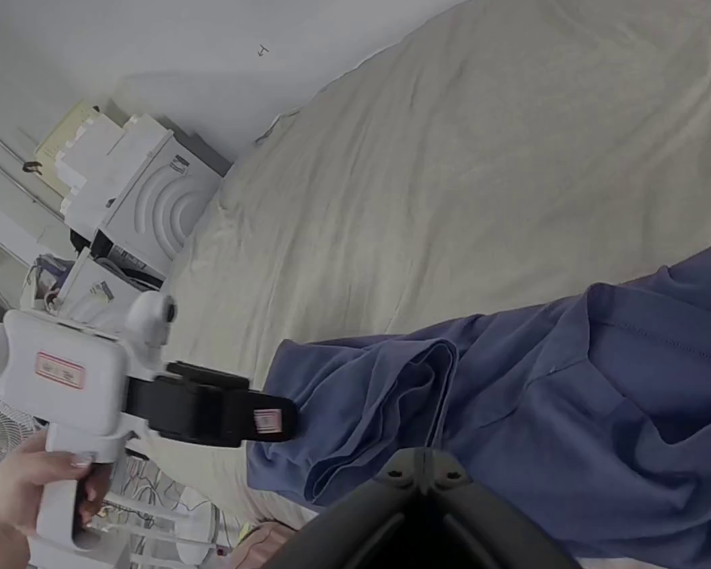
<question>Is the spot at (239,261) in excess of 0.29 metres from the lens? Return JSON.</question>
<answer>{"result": true}</answer>
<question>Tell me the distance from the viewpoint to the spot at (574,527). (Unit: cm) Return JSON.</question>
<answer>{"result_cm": 13}</answer>
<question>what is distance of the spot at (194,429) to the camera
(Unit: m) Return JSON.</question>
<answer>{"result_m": 0.22}</answer>
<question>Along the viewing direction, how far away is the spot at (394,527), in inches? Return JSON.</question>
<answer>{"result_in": 3}</answer>
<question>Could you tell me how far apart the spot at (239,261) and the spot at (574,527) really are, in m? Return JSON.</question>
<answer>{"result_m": 0.70}</answer>
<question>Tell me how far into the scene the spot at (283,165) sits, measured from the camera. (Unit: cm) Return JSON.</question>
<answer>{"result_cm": 91}</answer>
